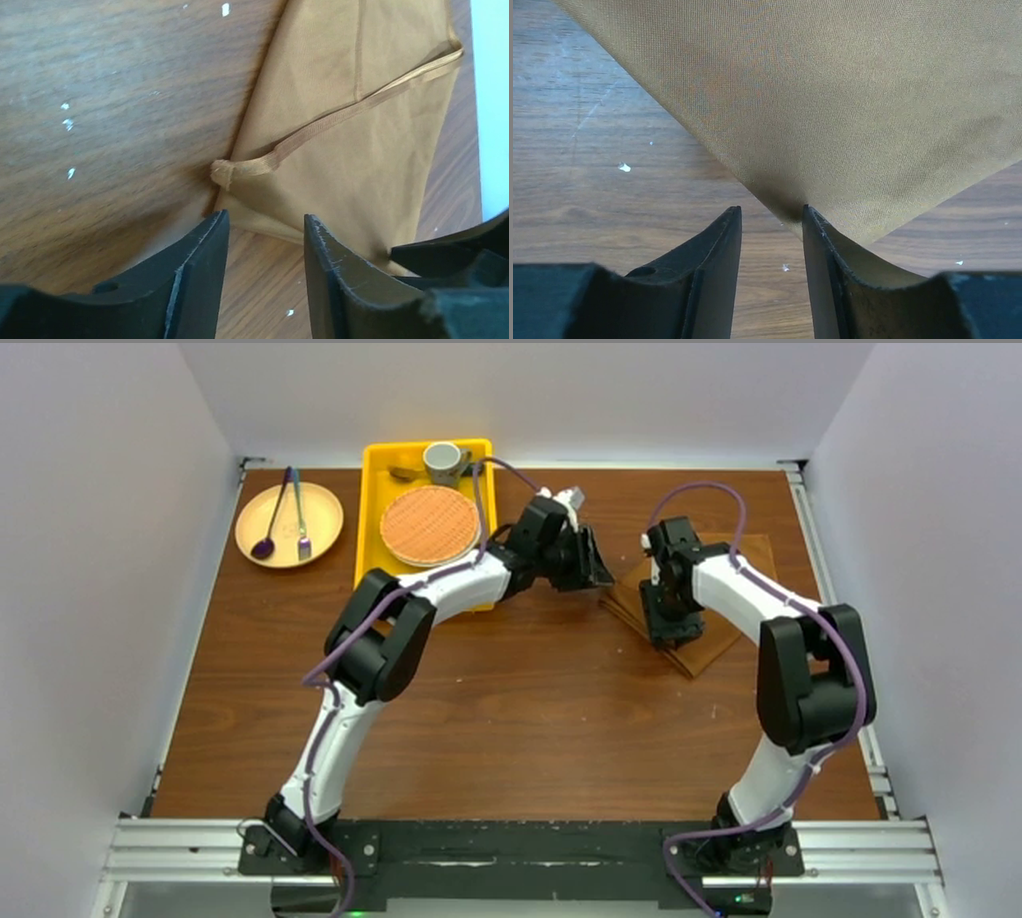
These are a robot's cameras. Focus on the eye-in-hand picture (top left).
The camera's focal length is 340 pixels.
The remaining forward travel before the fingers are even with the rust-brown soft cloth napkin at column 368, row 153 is 113 millimeters.
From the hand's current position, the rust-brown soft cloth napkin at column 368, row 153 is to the right.
